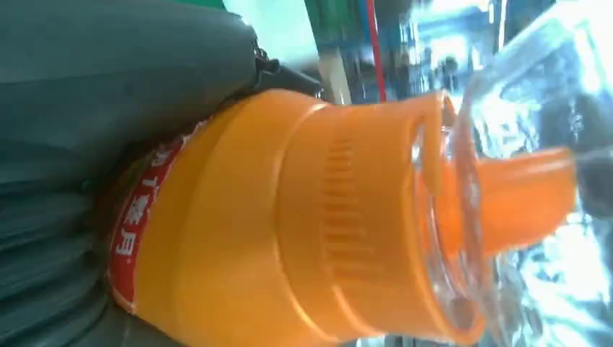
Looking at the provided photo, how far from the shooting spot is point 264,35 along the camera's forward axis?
0.801 m

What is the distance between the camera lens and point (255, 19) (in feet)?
2.501
